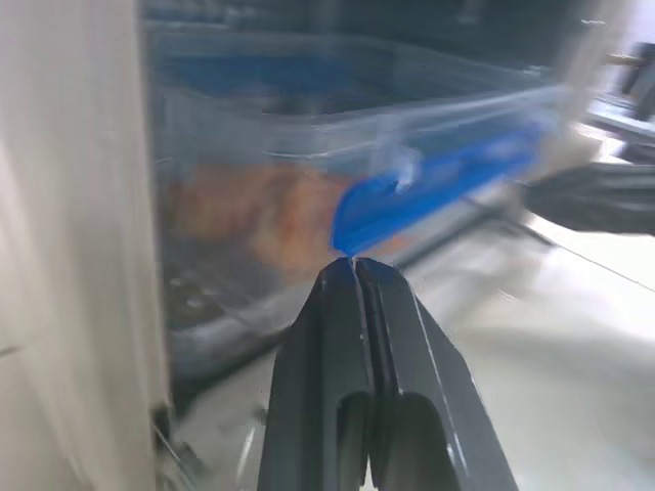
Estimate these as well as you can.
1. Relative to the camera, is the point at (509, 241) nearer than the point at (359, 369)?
no
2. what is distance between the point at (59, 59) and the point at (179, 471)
11.9 cm
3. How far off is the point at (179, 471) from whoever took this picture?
12.7 cm
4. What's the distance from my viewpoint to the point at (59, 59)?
6.7 cm
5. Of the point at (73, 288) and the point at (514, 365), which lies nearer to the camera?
the point at (73, 288)
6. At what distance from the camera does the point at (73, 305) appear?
8.8 cm
